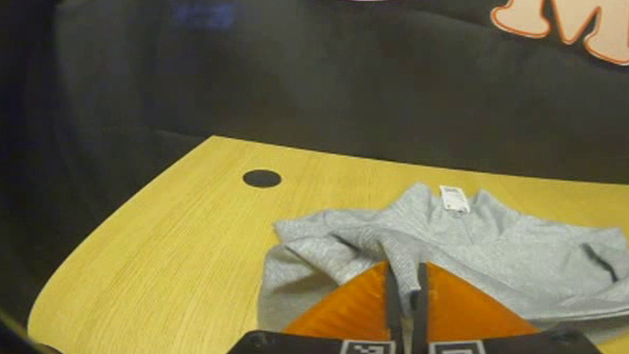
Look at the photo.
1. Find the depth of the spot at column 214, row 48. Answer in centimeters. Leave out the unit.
55.8
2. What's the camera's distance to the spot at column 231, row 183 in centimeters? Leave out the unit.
51.6
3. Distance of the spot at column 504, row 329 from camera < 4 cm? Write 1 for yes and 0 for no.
0
